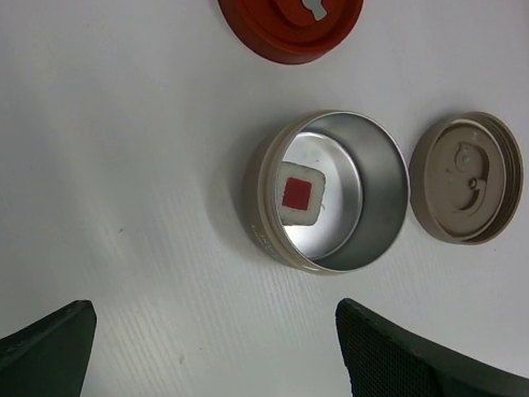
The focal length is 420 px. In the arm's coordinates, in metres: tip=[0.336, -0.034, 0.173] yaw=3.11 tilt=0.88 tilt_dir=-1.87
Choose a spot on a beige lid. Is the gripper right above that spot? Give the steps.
Beige lid: pixel (463, 176)
Going straight down, the gripper lands at: (147, 276)
Offset right in the image ≈ 0.288 m
Offset up in the image ≈ 0.083 m
Image right, in the arm's axes = (cos(yaw), sin(yaw)) = (cos(3.11), sin(3.11)) = (-1.000, 0.032)
Image up, in the arm's axes = (-sin(yaw), cos(yaw)) = (-0.032, -1.000)
Move = offset right · image right + offset up · image up = 0.288 · (-1.000, 0.032) + 0.083 · (-0.032, -1.000) = (-0.291, -0.074) m
Target = tip + move = (0.336, -0.034) + (-0.291, -0.074) = (0.045, -0.108) m
Distance to move = √((-0.291)² + (-0.074)²) = 0.300 m
Lined up (within 0.02 m)? 0.300 ≥ 0.02, so no
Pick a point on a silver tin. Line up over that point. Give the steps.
Silver tin: pixel (374, 159)
Going straight down, the gripper lands at: (147, 276)
Offset right in the image ≈ 0.168 m
Offset up in the image ≈ 0.086 m
Image right, in the arm's axes = (cos(yaw), sin(yaw)) = (cos(3.11), sin(3.11)) = (-1.000, 0.032)
Image up, in the arm's axes = (-sin(yaw), cos(yaw)) = (-0.032, -1.000)
Move = offset right · image right + offset up · image up = 0.168 · (-1.000, 0.032) + 0.086 · (-0.032, -1.000) = (-0.171, -0.081) m
Target = tip + move = (0.336, -0.034) + (-0.171, -0.081) = (0.165, -0.115) m
Distance to move = √((-0.171)² + (-0.081)²) = 0.189 m
Lined up to begin with (within 0.02 m)? 0.189 ≥ 0.02, so no
